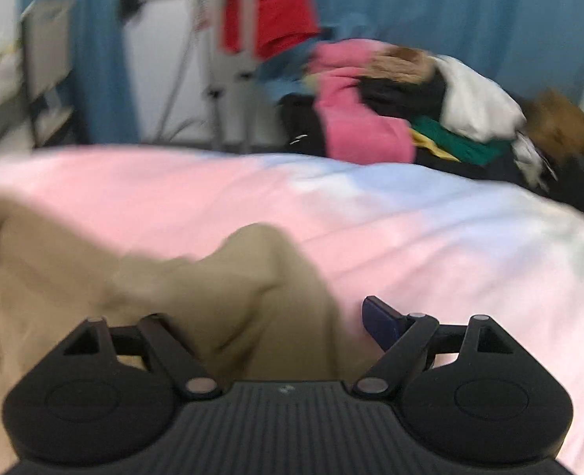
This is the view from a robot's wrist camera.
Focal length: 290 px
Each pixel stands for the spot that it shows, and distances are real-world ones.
| Distance (the spot at (333, 169), the spot at (96, 112)) | 1.386 m |
| measured depth of the spot at (213, 164) | 0.239 m |
| depth of the spot at (333, 169) | 0.249 m |
| the spot at (374, 68) distance from lens | 0.794 m |
| the spot at (516, 253) distance from viewpoint | 0.199 m |
| line length the spot at (516, 253) to the spot at (213, 164) | 0.276 m |
| the spot at (439, 242) z distance from camera | 0.197 m |
| the spot at (96, 112)-the spot at (95, 164) closer to camera | the spot at (95, 164) |
